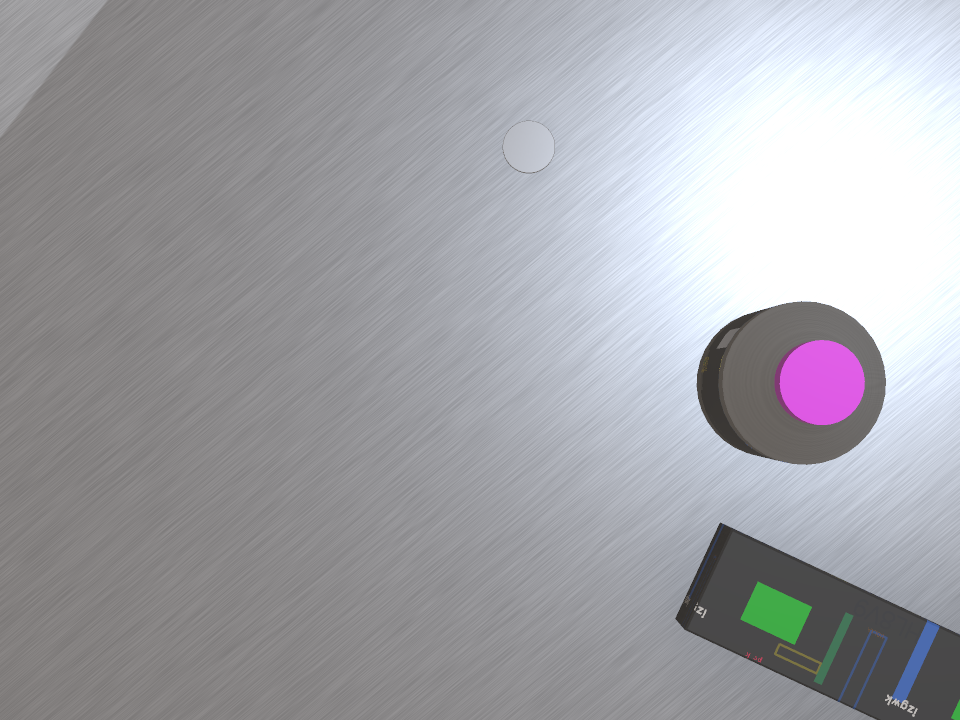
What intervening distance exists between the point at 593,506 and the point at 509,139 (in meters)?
0.157

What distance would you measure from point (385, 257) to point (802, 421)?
0.206 metres

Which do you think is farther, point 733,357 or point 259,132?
point 259,132

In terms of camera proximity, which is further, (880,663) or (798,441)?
(880,663)

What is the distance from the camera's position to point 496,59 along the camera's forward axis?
82.9cm

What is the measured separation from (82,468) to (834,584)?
0.312 m

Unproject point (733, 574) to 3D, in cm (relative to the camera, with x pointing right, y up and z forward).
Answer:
(10.0, -8.5, 78.6)

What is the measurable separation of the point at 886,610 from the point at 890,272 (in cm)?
14.2

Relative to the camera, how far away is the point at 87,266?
2.717 feet

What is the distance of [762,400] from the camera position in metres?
0.722

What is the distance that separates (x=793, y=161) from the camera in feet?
2.719

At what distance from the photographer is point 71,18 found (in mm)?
830

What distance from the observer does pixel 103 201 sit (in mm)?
828

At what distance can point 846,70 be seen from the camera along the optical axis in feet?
2.721

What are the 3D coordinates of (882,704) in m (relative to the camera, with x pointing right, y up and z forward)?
(0.159, -0.136, 0.785)

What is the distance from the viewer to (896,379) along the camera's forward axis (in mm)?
827
